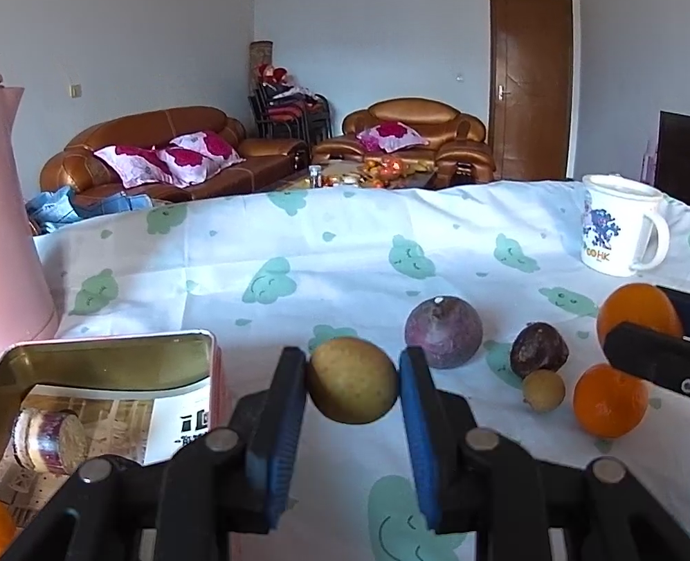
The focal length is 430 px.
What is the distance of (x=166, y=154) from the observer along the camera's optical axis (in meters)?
2.472

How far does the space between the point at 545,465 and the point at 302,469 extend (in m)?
0.156

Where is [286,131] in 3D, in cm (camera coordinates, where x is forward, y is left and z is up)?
(396.8, 58.6, 146.4)

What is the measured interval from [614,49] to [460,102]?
1.704 meters

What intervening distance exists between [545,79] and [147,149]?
12.213 ft

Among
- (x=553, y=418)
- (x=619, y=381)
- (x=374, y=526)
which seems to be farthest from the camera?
(x=553, y=418)

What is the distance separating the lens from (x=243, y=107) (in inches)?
166.46

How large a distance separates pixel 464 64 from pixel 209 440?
445.7 cm

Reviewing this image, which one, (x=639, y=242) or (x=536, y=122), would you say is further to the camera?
(x=536, y=122)

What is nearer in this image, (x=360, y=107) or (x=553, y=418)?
(x=553, y=418)

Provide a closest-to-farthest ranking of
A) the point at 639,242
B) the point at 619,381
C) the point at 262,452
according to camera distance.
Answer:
the point at 262,452
the point at 619,381
the point at 639,242

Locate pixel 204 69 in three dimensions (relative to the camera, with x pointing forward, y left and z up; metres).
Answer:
(3.496, 1.346, 1.974)

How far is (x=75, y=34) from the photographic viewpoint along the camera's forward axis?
207.5 centimetres

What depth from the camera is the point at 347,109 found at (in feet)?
13.931

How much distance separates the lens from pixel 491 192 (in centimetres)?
49.4

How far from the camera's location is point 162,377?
0.247m

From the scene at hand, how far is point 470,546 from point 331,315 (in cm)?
22.2

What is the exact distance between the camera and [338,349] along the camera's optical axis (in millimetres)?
118

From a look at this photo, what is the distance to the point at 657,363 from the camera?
0.113 m

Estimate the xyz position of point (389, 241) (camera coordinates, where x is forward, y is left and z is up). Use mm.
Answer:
(449, -48, 41)

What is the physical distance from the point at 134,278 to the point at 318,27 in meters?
4.486

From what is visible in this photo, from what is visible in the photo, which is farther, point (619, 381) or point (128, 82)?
point (128, 82)

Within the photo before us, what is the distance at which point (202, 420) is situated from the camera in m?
0.229
